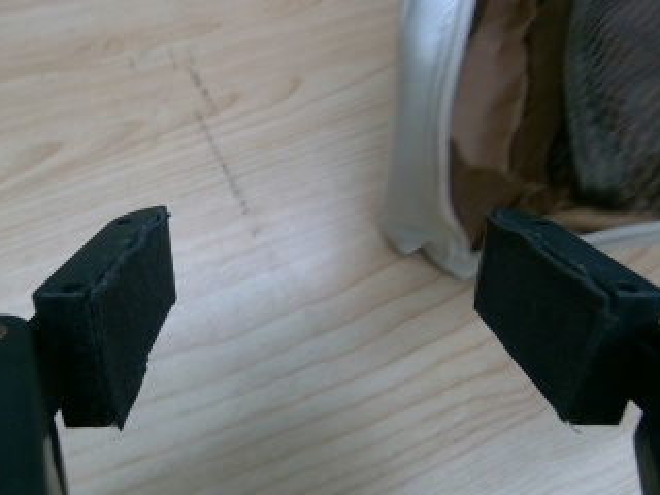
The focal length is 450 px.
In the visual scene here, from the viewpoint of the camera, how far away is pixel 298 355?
0.507 feet

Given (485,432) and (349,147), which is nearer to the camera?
(485,432)

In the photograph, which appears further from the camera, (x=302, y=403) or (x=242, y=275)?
(x=242, y=275)

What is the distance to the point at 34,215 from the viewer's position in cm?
16.8

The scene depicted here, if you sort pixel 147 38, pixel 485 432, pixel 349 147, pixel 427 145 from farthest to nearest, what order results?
pixel 147 38
pixel 349 147
pixel 485 432
pixel 427 145

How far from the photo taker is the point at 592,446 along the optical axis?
154 millimetres

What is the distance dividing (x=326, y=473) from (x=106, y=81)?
0.656 feet

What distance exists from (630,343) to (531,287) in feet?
0.062

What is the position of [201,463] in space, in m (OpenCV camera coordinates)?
(-0.039, 0.066, 0.134)

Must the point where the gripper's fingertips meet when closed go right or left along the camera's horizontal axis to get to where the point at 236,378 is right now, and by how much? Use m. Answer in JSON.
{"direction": "left", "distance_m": 0.028}

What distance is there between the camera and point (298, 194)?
0.190 metres

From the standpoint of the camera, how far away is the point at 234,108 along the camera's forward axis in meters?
0.213

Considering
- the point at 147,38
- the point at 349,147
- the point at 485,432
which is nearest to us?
the point at 485,432

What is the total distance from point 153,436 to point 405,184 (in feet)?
0.368

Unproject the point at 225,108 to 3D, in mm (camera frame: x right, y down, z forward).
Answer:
(-50, -67, 212)

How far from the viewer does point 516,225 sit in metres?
0.095

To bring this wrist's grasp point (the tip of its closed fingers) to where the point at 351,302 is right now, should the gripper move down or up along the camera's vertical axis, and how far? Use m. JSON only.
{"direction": "down", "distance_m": 0.025}

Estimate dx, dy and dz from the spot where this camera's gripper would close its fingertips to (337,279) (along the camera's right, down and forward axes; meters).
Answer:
(0.006, 0.017, 0.064)

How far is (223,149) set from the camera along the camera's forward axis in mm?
198

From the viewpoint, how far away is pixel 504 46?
0.819 feet

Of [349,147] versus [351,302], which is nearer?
[351,302]

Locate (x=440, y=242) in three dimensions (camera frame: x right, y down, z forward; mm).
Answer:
(39, -2, 161)

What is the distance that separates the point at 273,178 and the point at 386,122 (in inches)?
2.59

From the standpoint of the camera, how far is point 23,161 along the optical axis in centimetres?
18.1

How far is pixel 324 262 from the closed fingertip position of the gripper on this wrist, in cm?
6.8

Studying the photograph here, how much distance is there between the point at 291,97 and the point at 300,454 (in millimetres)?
161

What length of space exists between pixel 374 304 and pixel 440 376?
3.4 cm
